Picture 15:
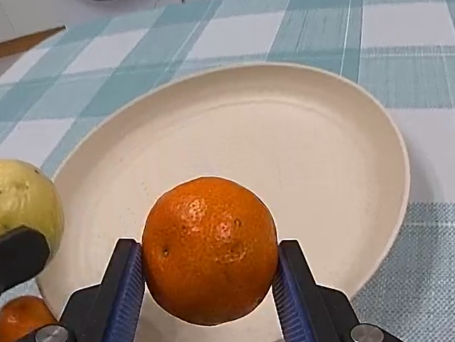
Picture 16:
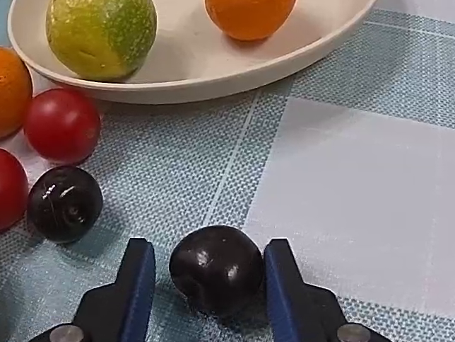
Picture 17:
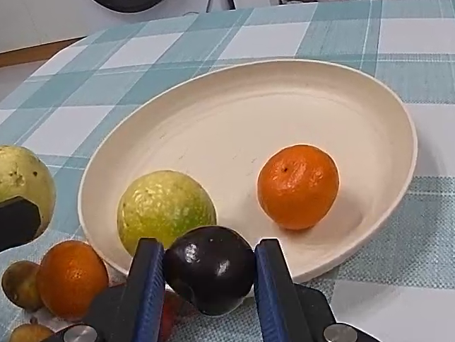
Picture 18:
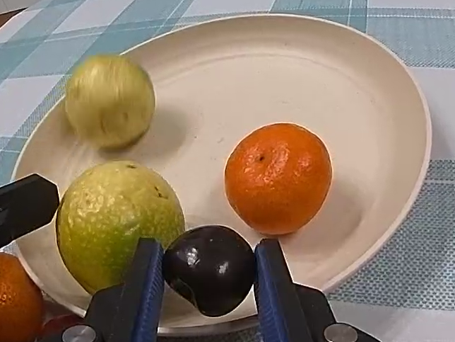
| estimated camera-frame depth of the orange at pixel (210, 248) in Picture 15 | 0.104 m |
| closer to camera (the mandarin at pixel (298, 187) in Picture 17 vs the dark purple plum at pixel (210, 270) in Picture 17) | the dark purple plum |
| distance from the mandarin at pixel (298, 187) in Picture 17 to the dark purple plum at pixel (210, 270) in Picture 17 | 0.093 m |
